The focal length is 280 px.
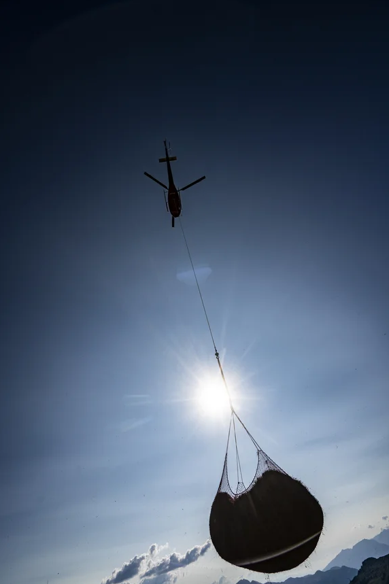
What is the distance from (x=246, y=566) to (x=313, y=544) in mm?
1889

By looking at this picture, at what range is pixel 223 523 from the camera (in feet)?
26.1

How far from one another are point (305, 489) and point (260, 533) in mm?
1710

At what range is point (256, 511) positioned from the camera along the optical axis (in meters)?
7.50

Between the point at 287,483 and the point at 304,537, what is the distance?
116cm

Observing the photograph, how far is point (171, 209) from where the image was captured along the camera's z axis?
14033 mm

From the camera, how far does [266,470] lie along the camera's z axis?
8380 millimetres

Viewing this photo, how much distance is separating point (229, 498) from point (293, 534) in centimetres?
187

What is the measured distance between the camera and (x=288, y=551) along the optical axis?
7.16m

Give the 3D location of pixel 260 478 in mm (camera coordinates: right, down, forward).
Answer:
(1931, 5391, 8232)

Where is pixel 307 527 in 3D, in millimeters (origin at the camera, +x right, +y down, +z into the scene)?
(2888, 6020, 7251)

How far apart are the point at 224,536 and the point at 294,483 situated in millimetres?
2393

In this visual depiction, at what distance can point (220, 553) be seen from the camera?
7897 mm

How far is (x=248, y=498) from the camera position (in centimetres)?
789

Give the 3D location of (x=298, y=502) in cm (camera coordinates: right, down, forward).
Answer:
(278, 558, 753)

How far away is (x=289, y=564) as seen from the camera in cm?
747

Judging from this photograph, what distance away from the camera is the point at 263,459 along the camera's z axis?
879cm

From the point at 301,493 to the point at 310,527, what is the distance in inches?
27.7
